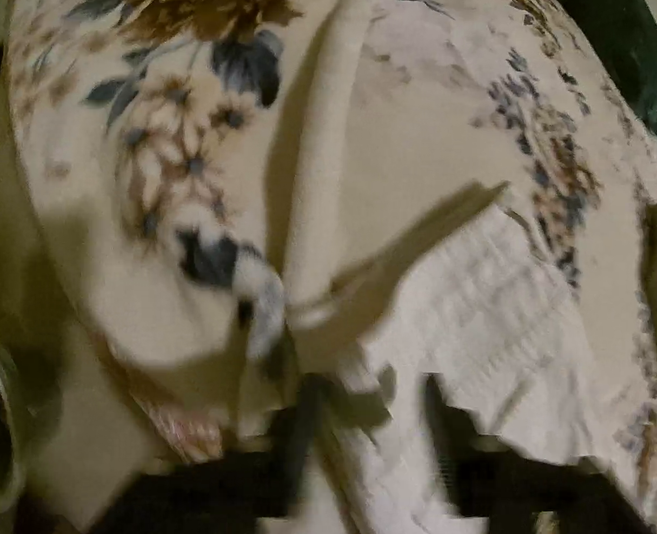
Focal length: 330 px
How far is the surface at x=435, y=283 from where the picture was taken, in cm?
17.8
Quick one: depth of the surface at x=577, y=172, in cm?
29.5
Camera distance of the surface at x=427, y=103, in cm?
21.5
